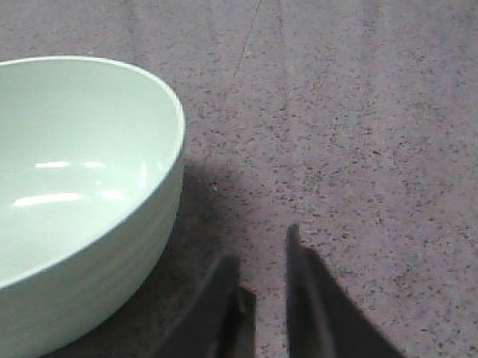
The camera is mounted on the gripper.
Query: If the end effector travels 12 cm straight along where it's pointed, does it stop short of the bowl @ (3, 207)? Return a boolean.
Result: True
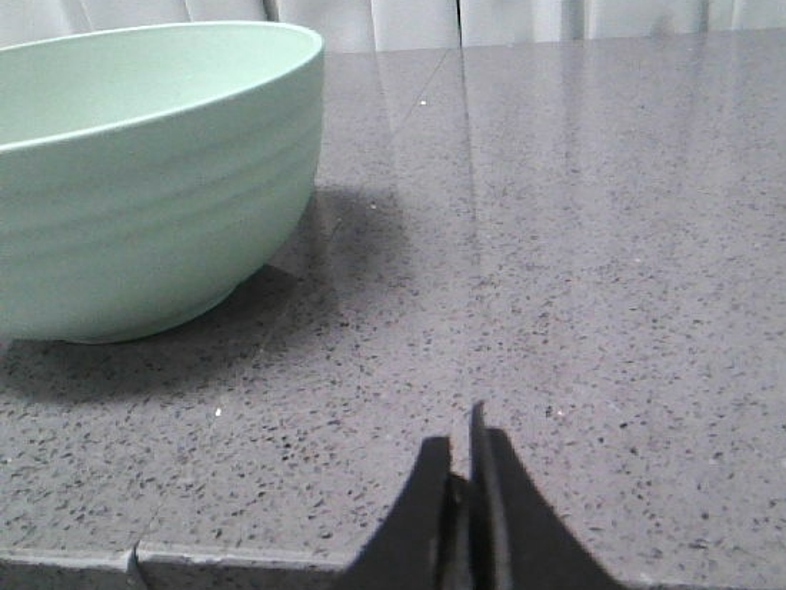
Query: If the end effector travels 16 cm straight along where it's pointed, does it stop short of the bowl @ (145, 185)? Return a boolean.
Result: False
